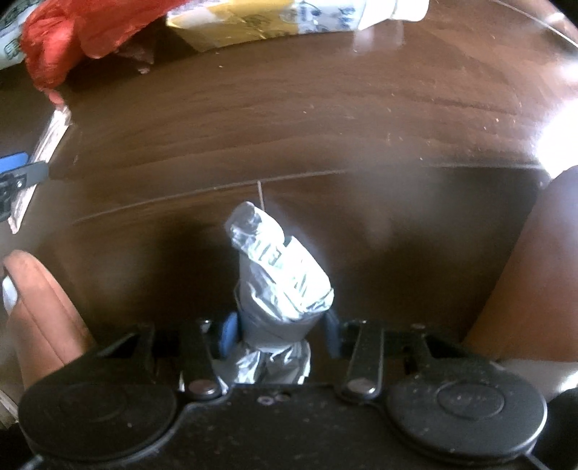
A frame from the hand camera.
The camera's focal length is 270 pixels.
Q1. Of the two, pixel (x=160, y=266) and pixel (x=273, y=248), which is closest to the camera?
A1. pixel (x=273, y=248)

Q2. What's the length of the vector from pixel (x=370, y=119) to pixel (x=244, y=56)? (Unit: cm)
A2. 8 centimeters

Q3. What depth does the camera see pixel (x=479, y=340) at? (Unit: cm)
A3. 15 centimeters

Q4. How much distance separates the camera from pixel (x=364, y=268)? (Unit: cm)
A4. 16 centimeters

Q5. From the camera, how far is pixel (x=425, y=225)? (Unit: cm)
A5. 15 centimeters

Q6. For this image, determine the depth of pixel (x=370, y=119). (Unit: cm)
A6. 13 centimeters

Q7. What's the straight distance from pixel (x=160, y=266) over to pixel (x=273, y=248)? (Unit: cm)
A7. 10 centimeters

